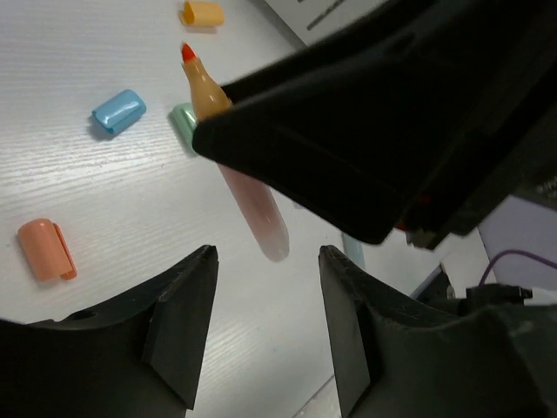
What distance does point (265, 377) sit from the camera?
1.051 ft

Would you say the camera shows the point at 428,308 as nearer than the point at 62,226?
Yes

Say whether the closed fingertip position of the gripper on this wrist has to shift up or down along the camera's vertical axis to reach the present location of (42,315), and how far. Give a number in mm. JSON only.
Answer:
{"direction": "down", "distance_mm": 51}

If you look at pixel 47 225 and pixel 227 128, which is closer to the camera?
pixel 227 128

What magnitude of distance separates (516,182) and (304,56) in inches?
3.27

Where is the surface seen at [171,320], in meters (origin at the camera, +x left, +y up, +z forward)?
(0.029, -0.028, 0.089)

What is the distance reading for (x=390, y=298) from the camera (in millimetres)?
86

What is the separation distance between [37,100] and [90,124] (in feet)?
0.12

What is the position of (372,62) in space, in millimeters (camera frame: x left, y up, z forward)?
(-24, 40, 89)

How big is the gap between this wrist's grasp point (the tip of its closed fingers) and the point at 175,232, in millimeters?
167

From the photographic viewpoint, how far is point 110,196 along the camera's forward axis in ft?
0.87

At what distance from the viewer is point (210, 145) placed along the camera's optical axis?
0.12 metres

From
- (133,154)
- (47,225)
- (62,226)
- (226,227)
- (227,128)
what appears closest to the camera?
(227,128)

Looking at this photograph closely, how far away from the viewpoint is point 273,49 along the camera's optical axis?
421 millimetres

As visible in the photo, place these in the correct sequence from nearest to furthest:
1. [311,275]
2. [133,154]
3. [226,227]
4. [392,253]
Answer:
[133,154], [226,227], [311,275], [392,253]

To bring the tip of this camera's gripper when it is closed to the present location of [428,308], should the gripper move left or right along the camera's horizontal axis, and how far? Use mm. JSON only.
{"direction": "right", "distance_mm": 39}

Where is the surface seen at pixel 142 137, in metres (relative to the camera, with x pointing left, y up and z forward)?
(0.119, 0.066, 0.292)

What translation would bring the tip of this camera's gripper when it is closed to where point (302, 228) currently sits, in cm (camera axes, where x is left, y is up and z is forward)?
(-3.0, -0.1, 24.1)

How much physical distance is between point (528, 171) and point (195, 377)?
117 mm

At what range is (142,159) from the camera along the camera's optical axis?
28.7 centimetres

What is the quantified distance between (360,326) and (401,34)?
0.251ft

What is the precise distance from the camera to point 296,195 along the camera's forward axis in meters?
0.12

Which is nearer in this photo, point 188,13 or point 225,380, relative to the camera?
point 225,380

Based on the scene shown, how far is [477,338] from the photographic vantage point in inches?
1.35

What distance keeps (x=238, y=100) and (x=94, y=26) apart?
23.0 cm

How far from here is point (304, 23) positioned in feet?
1.35

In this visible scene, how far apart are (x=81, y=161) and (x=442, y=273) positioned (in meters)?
0.55
